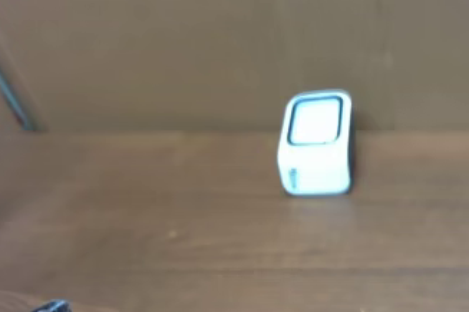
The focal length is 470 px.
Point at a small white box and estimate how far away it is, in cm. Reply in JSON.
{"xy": [317, 135], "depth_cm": 59.8}
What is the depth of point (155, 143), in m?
0.839
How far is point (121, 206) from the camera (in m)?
0.688
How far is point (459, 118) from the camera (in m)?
0.657
